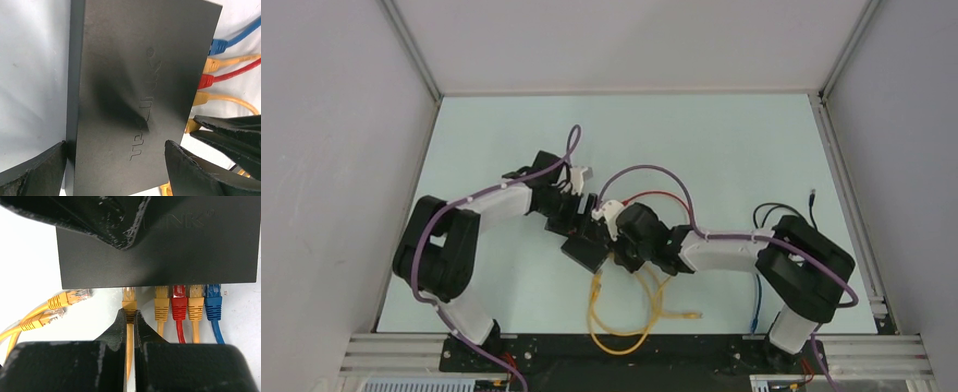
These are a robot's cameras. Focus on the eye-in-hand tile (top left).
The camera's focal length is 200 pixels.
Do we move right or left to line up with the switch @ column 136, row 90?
right

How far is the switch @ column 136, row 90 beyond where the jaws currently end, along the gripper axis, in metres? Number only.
0.017

